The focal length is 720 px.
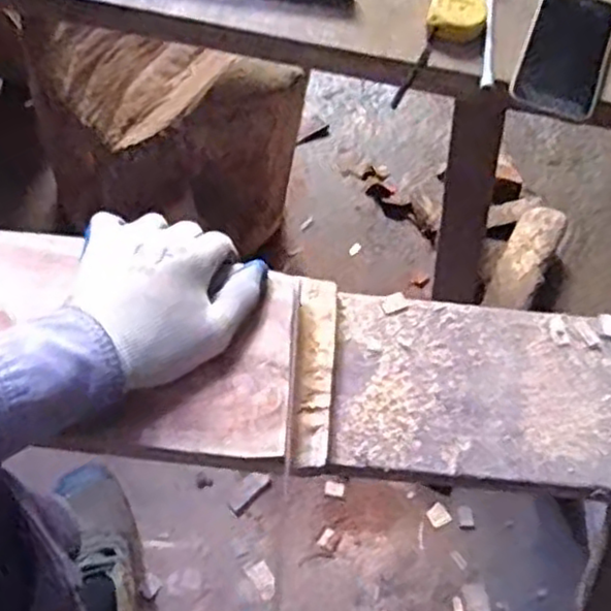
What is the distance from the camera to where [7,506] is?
1.721 feet

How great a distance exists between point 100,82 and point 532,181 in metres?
0.740

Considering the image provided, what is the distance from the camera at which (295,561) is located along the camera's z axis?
2.922 ft

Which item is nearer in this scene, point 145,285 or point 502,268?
point 145,285

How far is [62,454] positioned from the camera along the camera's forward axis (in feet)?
2.902

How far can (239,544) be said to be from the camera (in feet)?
2.935

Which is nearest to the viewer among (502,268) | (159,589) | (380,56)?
(380,56)

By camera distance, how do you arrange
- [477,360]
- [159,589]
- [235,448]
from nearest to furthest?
[235,448], [477,360], [159,589]

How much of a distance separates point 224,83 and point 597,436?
531mm

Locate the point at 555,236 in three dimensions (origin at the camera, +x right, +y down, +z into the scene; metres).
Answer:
(0.382, -0.105, 1.095)

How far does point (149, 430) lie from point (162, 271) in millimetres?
97

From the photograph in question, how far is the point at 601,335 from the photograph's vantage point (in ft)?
1.741

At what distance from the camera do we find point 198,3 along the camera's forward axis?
2.252 feet

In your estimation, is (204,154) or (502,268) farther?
(502,268)

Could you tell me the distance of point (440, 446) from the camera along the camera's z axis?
476 mm

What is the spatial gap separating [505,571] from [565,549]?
8.0 centimetres

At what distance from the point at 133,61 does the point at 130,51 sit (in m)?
0.014

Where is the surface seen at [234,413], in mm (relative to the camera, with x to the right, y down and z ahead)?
(-44, 67, 445)

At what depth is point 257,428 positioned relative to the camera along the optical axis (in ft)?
1.446

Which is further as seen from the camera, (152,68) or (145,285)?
(152,68)

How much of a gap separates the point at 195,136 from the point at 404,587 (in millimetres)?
600

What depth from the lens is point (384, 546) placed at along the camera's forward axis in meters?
0.906

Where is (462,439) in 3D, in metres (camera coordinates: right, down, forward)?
(0.105, 0.089, 0.480)
